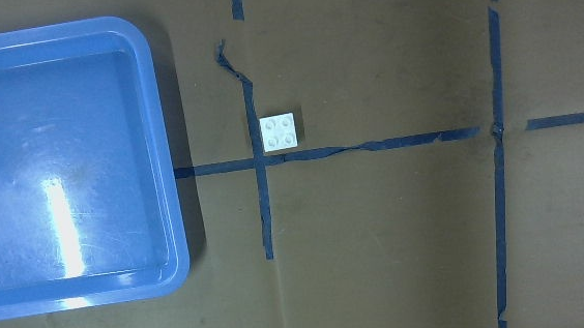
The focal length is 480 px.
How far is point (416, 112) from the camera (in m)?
0.469
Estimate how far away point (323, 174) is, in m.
0.483
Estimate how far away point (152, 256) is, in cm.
50.0
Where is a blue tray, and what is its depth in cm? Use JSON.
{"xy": [51, 213], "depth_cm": 49.0}
